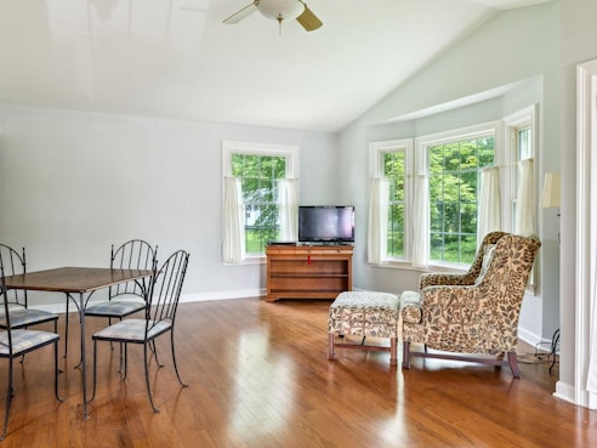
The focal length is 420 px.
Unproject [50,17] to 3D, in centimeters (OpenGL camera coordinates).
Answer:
(-212, 176, -347)

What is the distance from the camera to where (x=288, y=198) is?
6.33 m

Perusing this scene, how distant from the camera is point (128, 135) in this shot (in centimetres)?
536

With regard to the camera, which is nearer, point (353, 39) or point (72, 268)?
point (72, 268)

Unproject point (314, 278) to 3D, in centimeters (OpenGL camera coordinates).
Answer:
(23, -78, -613)

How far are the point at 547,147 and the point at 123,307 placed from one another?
12.8ft

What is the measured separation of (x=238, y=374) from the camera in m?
3.16

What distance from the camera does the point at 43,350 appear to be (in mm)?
3671

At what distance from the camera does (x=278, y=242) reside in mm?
6106

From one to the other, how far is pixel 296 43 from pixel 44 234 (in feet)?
12.1

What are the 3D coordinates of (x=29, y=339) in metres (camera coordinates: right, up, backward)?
(-1.62, -0.69, -2.48)

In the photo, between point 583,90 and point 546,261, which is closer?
point 583,90

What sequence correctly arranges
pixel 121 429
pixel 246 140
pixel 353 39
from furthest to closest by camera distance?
pixel 246 140 > pixel 353 39 > pixel 121 429

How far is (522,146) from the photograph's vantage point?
4.46 m

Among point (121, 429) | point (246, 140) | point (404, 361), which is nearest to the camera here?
point (121, 429)

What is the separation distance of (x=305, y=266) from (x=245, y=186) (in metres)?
1.45

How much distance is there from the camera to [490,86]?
4.34 meters

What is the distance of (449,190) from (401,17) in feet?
7.34

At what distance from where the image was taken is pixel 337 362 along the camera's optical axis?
11.4 ft

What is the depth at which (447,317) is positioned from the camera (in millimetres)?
3243

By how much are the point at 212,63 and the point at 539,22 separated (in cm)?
313

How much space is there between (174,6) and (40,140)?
2.59 meters

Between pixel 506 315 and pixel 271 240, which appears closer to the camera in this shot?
pixel 506 315
